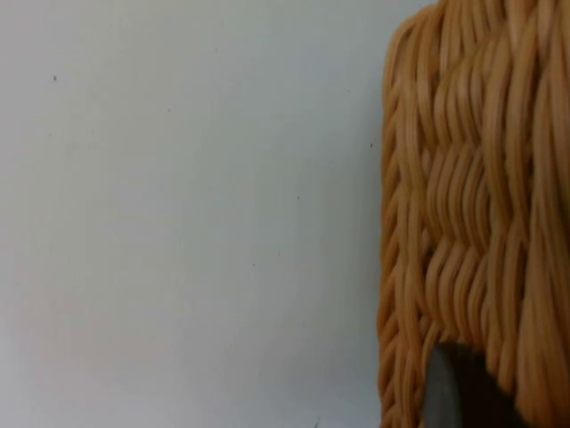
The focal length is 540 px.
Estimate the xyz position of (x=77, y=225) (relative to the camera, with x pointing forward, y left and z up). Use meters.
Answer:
(0.181, 0.069, 0.000)

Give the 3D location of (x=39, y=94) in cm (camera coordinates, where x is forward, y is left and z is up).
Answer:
(17.0, 7.7, 4.0)

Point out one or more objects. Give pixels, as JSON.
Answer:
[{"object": "woven wall", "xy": [481, 224]}]

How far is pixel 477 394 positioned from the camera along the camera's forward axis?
9.5 centimetres

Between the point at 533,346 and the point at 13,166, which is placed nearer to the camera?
the point at 533,346

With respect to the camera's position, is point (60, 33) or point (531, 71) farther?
point (60, 33)

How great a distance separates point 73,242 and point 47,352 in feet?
0.12

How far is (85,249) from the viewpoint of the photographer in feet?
0.60

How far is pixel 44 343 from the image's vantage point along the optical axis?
0.588ft

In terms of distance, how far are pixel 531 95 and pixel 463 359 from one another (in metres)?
0.05

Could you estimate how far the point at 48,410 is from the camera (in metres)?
0.18

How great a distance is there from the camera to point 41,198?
0.569 ft

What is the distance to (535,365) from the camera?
8.5 centimetres

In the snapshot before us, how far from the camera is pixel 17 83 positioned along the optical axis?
166mm

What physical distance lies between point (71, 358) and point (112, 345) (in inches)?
0.54

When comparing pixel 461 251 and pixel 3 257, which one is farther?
pixel 3 257

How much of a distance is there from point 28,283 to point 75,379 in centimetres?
3.7

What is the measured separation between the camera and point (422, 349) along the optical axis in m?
0.13
